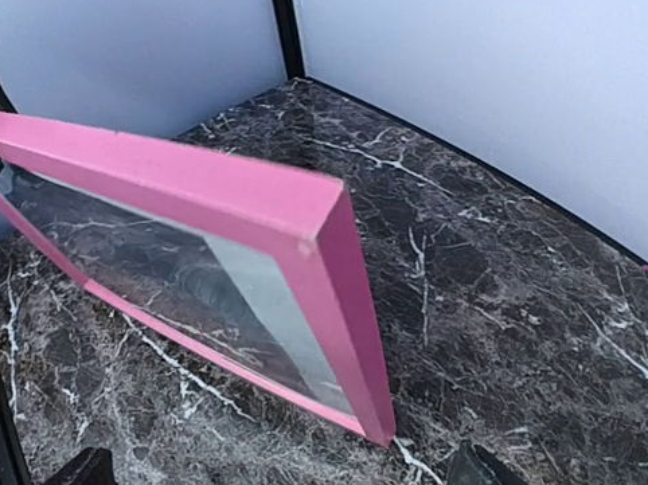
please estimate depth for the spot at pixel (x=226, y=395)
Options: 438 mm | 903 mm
438 mm

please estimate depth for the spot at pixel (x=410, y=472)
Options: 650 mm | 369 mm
369 mm

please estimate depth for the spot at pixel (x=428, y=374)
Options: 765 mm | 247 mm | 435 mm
435 mm

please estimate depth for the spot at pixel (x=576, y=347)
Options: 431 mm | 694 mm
431 mm

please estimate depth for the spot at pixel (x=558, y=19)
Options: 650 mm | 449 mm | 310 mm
449 mm

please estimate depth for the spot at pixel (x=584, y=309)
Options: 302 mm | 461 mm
461 mm

